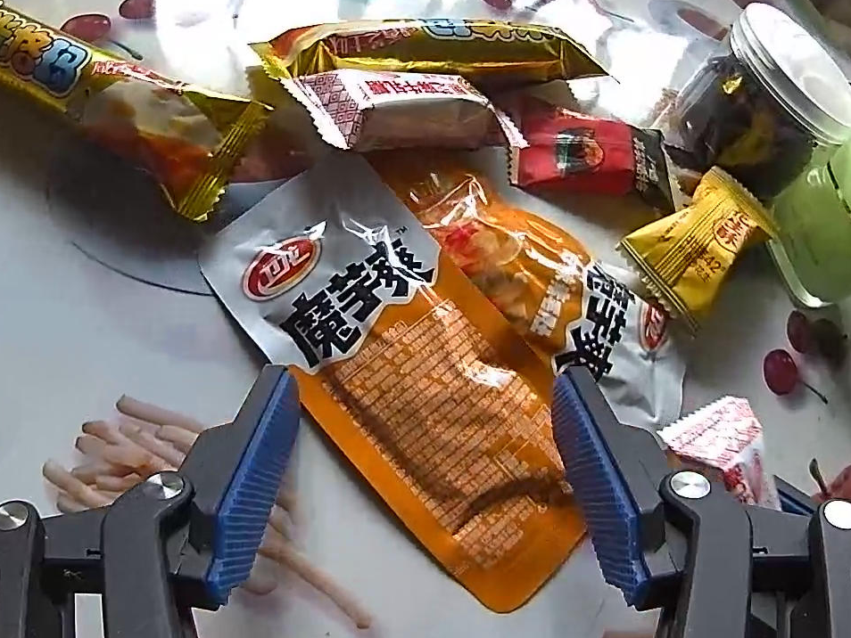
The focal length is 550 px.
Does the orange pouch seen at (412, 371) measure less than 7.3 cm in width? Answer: Yep.
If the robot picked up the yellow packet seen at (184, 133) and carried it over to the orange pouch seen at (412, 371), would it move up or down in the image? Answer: Down.
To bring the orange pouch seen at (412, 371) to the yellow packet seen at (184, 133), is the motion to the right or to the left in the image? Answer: Left.
